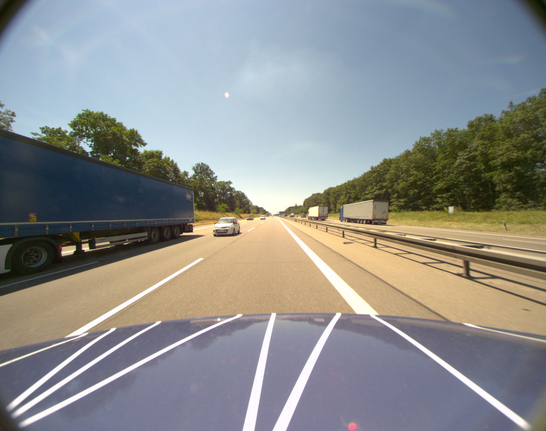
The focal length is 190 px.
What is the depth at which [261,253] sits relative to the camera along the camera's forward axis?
834 cm

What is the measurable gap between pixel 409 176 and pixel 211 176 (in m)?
65.2

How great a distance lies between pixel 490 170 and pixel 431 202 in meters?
13.0

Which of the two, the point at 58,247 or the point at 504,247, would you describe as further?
the point at 504,247

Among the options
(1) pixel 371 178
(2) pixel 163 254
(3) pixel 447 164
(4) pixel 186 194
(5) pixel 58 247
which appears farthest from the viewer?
(1) pixel 371 178

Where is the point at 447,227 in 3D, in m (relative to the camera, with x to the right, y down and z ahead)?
(22.94, 1.33, 25.32)

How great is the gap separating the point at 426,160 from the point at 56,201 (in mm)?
65551

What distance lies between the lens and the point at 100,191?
7846mm

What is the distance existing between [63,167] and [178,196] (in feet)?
25.2

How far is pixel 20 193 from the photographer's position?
5.36 metres

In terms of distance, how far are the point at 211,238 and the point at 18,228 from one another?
30.4ft

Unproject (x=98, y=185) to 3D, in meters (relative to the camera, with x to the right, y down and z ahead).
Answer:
(-7.09, -1.29, 7.74)

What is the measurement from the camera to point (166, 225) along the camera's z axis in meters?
12.5

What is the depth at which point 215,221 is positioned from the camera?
48.2 metres

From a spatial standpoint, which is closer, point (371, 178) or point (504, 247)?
point (504, 247)

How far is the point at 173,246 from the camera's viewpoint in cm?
1123

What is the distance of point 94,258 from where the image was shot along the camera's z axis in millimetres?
8261

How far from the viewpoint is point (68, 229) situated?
258 inches

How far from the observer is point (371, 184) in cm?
7135

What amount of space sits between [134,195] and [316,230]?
47.0 ft

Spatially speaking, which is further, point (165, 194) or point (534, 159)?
point (534, 159)

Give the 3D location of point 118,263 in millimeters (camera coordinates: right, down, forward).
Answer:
(-5904, 1728, 7291)

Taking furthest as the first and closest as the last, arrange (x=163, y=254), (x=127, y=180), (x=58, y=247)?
(x=127, y=180)
(x=163, y=254)
(x=58, y=247)
